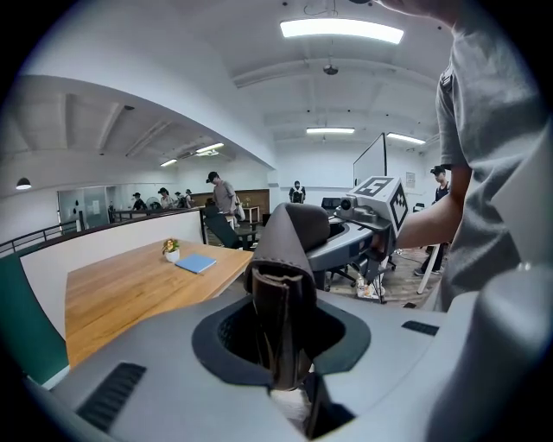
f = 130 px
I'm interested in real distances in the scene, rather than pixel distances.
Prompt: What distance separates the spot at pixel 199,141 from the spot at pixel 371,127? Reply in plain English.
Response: That's roughly 5.96 meters.

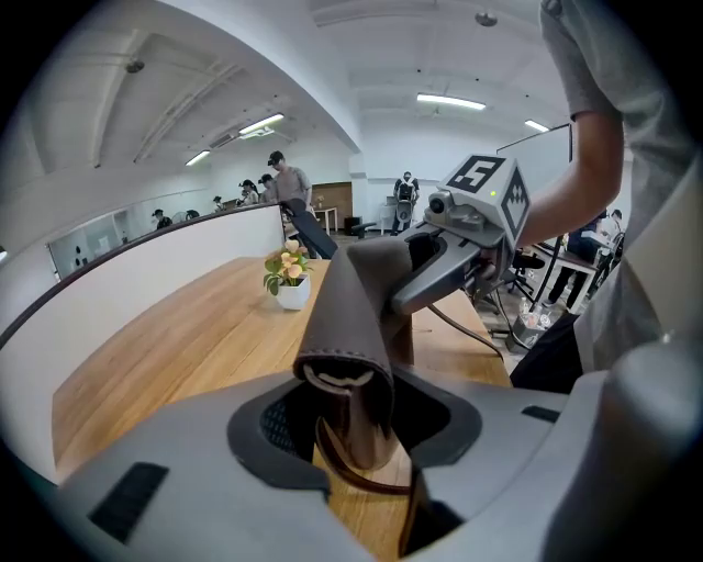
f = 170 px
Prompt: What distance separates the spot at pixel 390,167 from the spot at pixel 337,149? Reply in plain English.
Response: That's roughly 1.51 meters.

